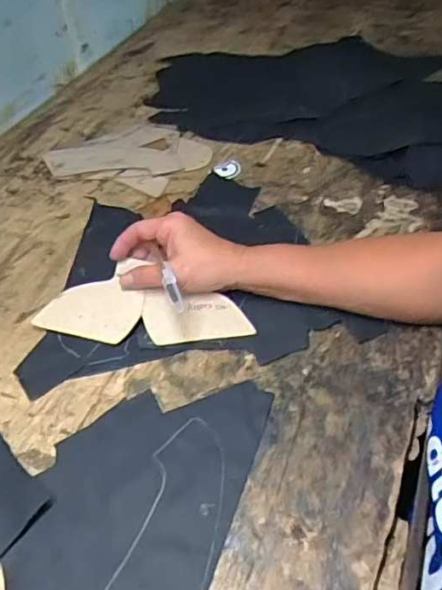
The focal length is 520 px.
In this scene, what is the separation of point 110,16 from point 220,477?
0.815m

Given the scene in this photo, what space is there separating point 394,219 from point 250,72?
1.286 ft

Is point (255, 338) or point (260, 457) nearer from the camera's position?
point (260, 457)

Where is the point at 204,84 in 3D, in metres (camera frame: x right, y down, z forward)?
(-0.025, -0.323, 0.791)

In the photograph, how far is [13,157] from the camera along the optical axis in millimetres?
704

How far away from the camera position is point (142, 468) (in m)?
0.394

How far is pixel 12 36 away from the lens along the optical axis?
0.722 meters

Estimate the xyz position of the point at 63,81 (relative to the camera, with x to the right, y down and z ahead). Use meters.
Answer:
(-0.252, -0.342, 0.831)

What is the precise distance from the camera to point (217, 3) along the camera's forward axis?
1006 millimetres

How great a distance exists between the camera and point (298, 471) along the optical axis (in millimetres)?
384

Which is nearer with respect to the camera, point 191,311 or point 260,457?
point 260,457

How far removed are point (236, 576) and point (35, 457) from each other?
174mm

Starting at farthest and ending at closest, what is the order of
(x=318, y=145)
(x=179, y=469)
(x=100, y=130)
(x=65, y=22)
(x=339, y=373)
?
(x=65, y=22)
(x=100, y=130)
(x=318, y=145)
(x=339, y=373)
(x=179, y=469)

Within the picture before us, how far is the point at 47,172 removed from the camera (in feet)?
2.191

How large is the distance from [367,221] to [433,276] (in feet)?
0.504

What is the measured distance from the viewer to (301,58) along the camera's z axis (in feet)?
2.656

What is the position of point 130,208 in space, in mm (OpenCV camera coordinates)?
(-105, -101, 612)

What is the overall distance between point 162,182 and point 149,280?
20.8 cm

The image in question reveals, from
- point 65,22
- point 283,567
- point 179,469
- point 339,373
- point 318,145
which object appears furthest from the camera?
point 65,22

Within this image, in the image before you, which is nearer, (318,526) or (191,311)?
(318,526)

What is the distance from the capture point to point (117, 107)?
2.525ft

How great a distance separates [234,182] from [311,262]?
0.210 m

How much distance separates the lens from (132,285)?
1.587 ft
